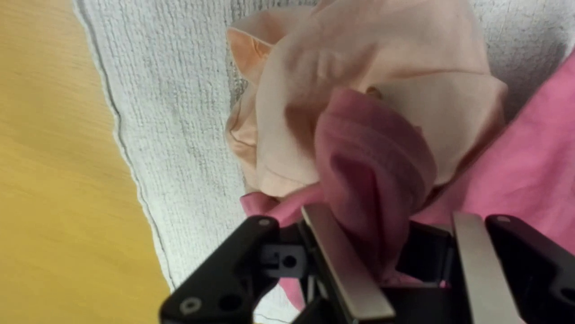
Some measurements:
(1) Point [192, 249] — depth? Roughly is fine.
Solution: Roughly 0.34 meters.
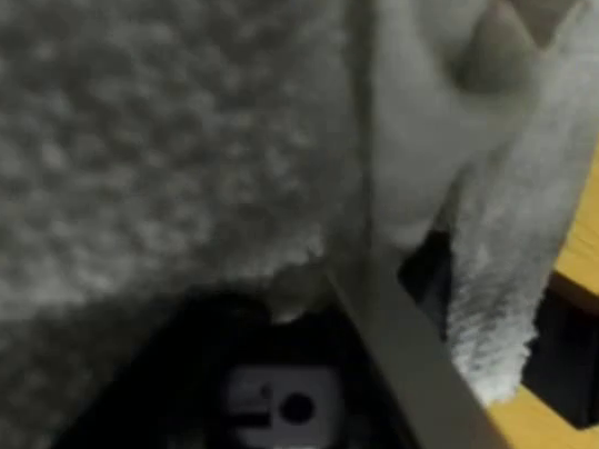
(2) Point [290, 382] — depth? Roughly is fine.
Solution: Roughly 0.12 meters.
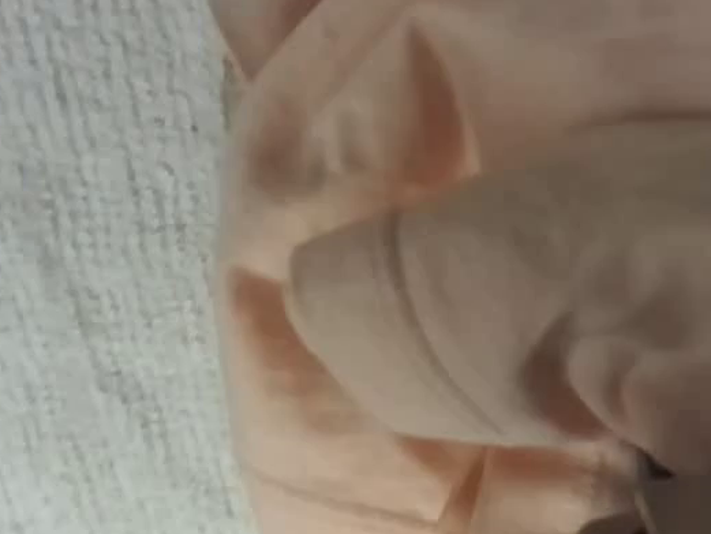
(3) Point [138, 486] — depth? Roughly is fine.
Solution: Roughly 0.29 meters.
